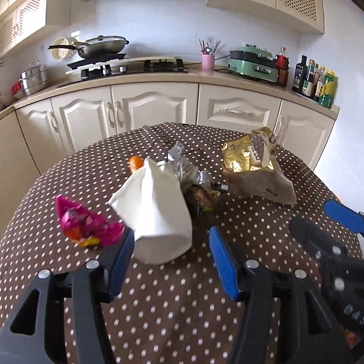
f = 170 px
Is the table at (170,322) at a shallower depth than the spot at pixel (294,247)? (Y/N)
Y.

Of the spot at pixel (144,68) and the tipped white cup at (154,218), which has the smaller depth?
The tipped white cup at (154,218).

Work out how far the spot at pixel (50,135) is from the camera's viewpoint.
84.5 centimetres.

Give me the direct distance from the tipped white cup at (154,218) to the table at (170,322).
9.2 centimetres.

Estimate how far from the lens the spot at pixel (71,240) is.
15.9 centimetres.

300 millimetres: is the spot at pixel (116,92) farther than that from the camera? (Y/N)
Y.

